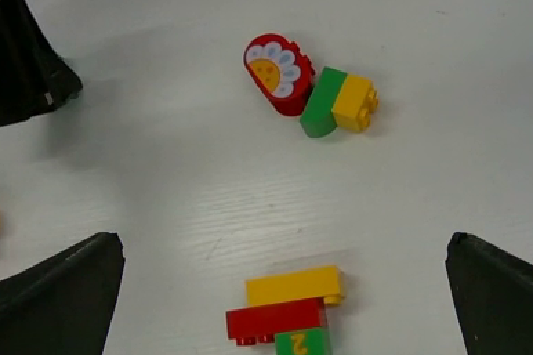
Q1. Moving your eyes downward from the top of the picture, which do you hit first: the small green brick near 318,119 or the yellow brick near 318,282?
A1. the small green brick

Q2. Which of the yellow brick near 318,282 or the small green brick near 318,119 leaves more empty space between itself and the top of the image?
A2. the yellow brick

